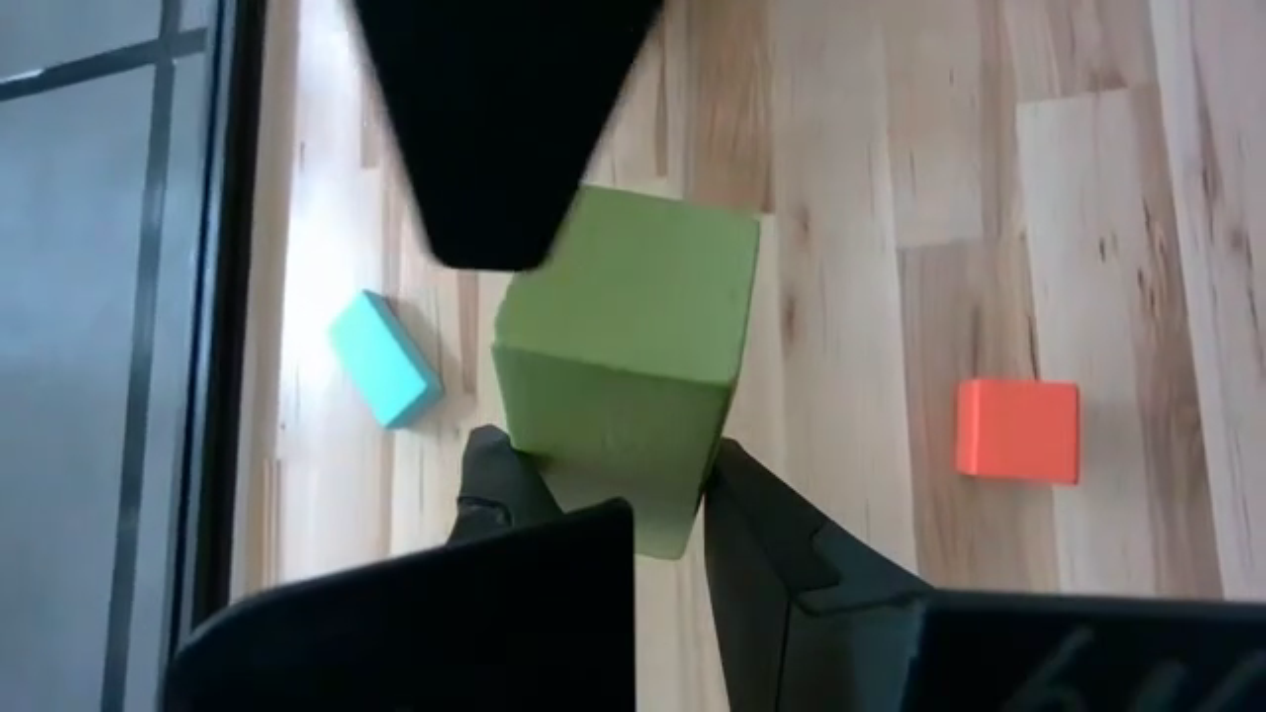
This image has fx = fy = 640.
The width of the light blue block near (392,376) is 3.2 centimeters.
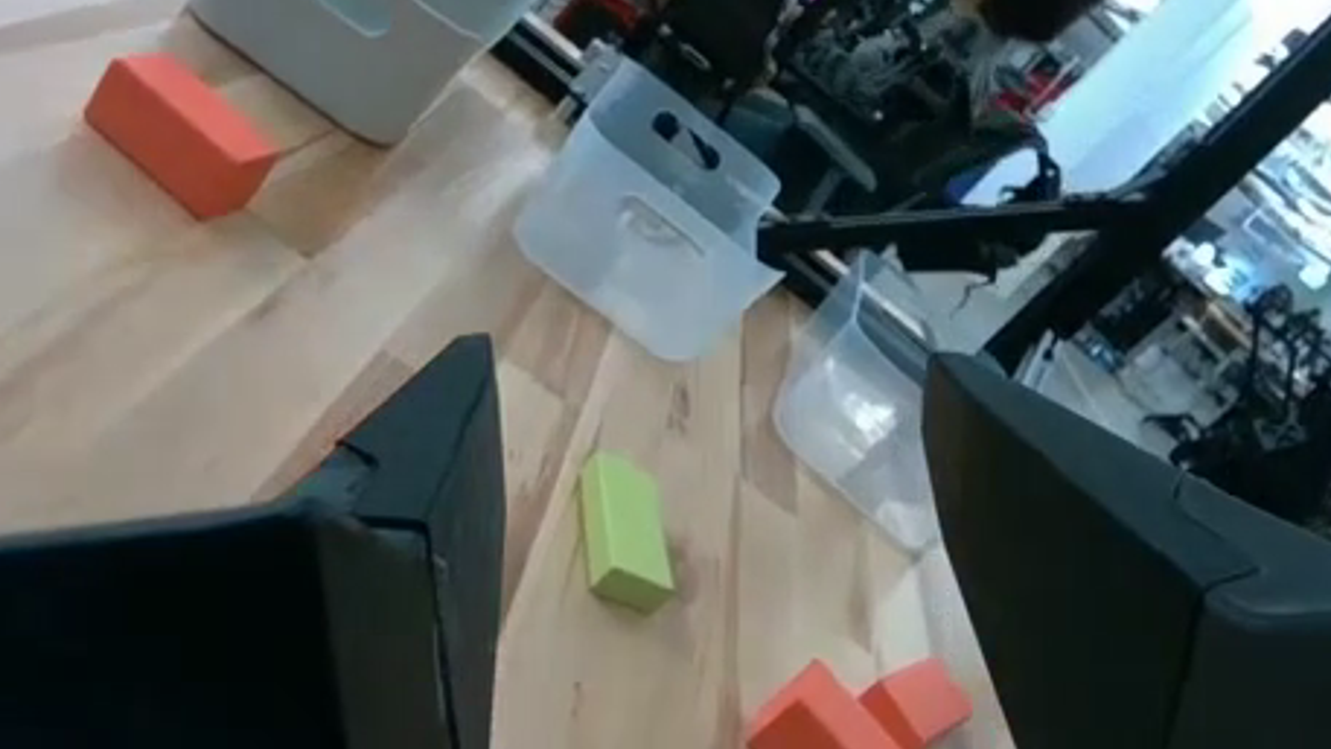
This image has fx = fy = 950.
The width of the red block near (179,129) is 4.0 centimeters.
